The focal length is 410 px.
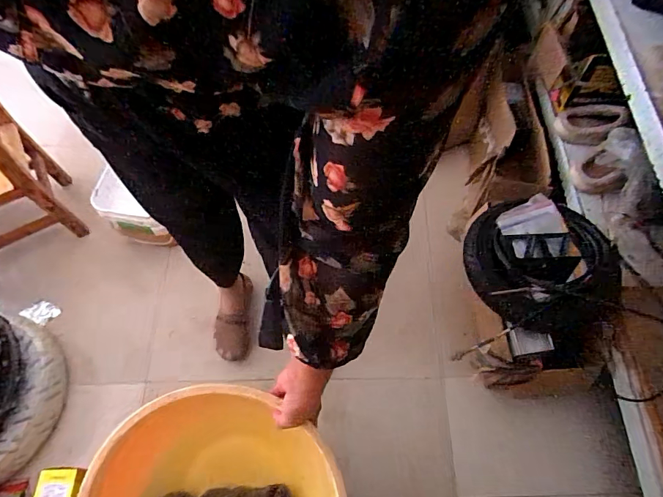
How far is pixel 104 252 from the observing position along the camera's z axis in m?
1.471

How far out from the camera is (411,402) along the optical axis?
47.56 inches

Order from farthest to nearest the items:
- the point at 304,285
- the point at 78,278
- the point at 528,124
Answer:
the point at 78,278
the point at 528,124
the point at 304,285

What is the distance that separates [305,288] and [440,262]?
99.5 cm

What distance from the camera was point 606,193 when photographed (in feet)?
3.457

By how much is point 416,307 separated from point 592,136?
0.683 m

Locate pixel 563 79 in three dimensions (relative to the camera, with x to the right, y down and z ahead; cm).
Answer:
(65.4, -46.6, 116.9)

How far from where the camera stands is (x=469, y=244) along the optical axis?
108.1 centimetres

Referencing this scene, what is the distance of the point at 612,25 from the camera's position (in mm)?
1031

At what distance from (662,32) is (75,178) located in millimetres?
1701

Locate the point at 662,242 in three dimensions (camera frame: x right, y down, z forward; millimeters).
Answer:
(855, -12, 1015)

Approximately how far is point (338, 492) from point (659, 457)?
0.748 metres

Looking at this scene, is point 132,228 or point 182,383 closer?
point 182,383

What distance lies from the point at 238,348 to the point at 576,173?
1.063m

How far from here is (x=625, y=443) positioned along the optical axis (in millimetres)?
894

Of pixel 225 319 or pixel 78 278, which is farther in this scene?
pixel 78 278

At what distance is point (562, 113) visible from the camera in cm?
118.3

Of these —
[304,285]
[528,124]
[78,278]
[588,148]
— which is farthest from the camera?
[78,278]

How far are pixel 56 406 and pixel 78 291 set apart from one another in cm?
43.3

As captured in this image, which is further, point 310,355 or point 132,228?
point 132,228

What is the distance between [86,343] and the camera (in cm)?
132.1

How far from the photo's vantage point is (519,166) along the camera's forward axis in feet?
3.999

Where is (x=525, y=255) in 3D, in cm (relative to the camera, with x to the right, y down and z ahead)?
(47.8, 2.2, 98.5)
